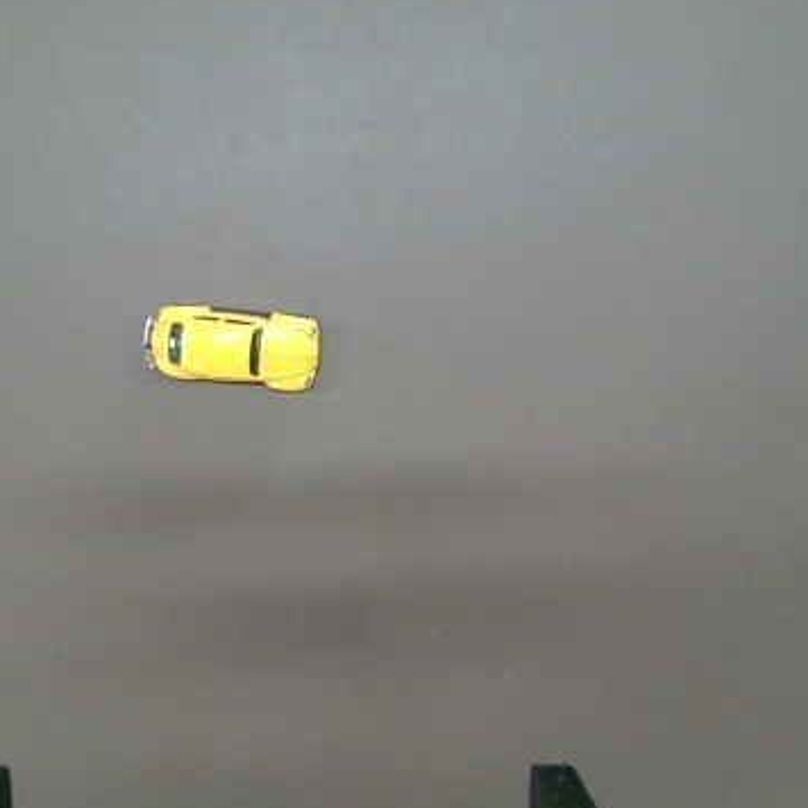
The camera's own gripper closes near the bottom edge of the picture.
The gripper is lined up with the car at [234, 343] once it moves 1.9 inches to the left and 3.7 inches up.
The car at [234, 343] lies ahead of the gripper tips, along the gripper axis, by 15.0 inches.
